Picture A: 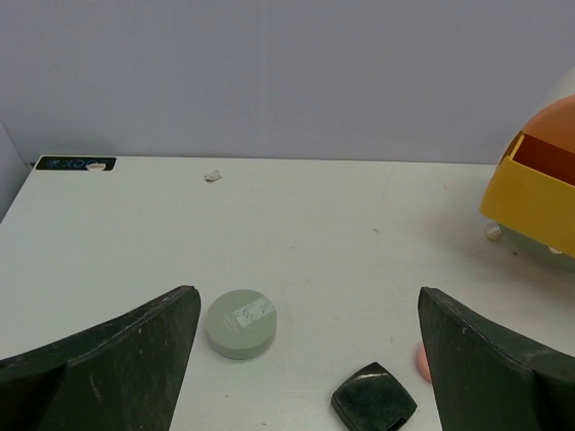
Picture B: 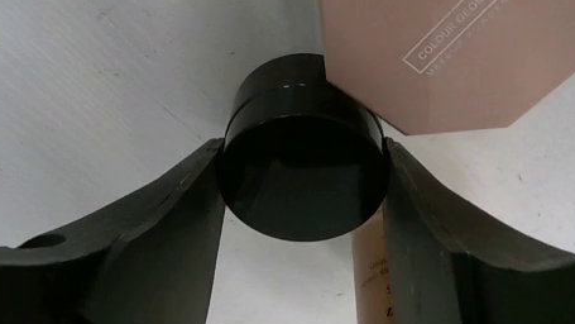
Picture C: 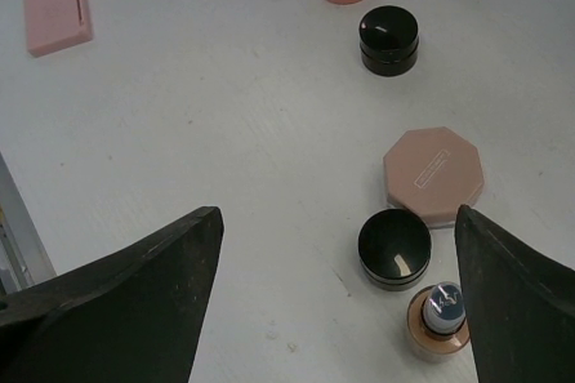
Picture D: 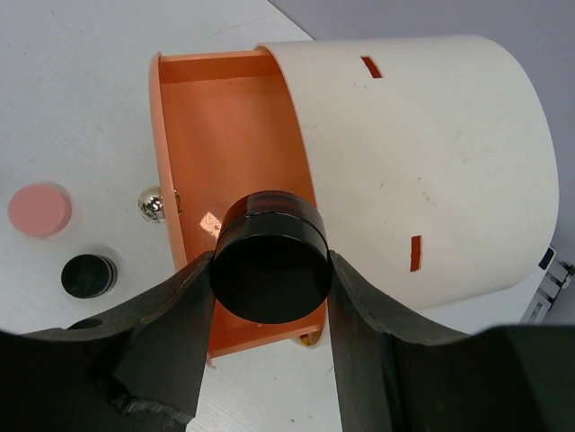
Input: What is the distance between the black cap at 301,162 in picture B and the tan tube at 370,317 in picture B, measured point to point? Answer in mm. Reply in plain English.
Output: approx 57 millimetres
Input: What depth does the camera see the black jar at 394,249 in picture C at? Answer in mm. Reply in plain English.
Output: It's about 307 millimetres away.
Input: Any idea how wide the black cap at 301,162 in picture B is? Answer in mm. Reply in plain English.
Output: roughly 45 millimetres
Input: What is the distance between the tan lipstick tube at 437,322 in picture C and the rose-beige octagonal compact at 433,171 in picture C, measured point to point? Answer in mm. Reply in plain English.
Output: Roughly 117 millimetres.
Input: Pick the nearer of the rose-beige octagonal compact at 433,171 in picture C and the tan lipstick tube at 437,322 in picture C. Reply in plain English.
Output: Going with the tan lipstick tube.
